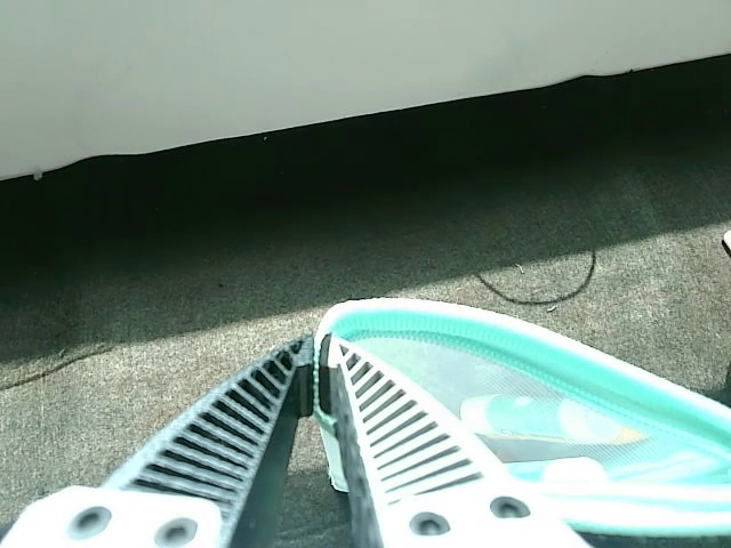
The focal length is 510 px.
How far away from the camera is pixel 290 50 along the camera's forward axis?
0.23 meters

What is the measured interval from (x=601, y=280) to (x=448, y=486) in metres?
0.23

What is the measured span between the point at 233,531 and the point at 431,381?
0.10 metres

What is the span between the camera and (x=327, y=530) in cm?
25.1

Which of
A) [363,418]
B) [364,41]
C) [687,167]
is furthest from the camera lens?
[687,167]

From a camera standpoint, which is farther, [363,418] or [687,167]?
[687,167]

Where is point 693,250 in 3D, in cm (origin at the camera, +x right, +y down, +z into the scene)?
(18.4, -1.7, 29.0)

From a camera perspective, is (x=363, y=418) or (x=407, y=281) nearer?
(x=363, y=418)

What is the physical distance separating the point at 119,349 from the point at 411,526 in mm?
261

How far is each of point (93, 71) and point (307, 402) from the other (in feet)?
0.60

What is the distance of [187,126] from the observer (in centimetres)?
25.6

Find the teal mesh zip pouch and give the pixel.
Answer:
(503, 365)

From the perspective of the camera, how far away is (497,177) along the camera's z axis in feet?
1.05

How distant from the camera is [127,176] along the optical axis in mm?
343

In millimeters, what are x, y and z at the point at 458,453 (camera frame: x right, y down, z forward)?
(17, 33, 97)

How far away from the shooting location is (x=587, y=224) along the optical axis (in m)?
0.30

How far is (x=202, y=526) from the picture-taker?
0.234 ft

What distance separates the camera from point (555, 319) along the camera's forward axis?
0.28 metres
